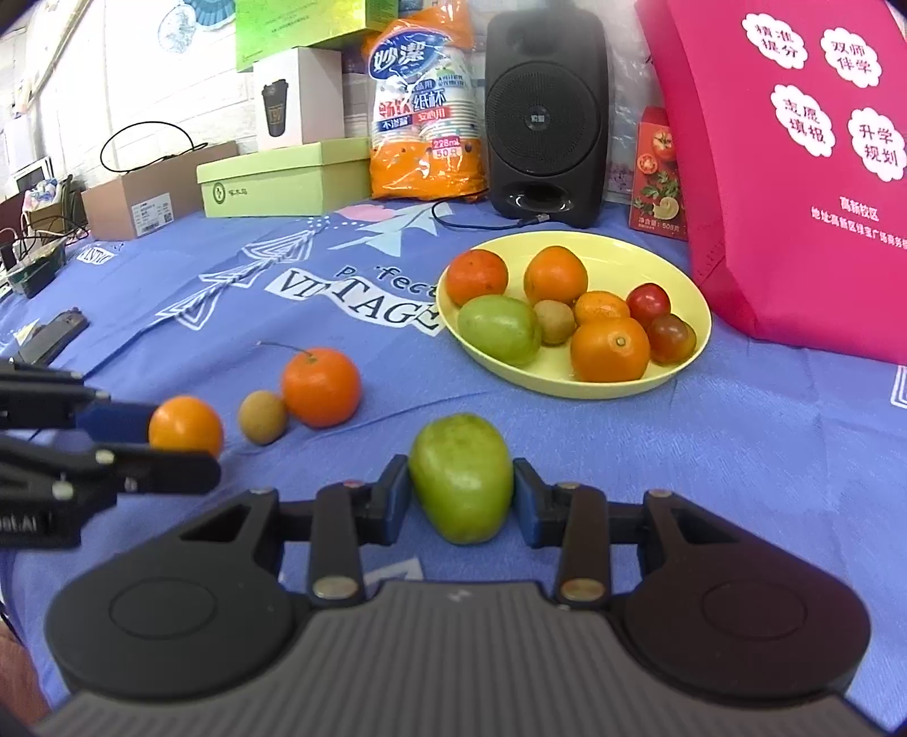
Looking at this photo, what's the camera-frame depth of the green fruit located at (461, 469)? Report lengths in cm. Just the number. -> 11.9
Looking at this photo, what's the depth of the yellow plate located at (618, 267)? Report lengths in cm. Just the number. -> 31.5
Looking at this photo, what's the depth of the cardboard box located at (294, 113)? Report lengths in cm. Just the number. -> 46.7
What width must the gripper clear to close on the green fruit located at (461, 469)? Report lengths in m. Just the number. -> 0.031
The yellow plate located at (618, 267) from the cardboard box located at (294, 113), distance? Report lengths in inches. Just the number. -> 18.2
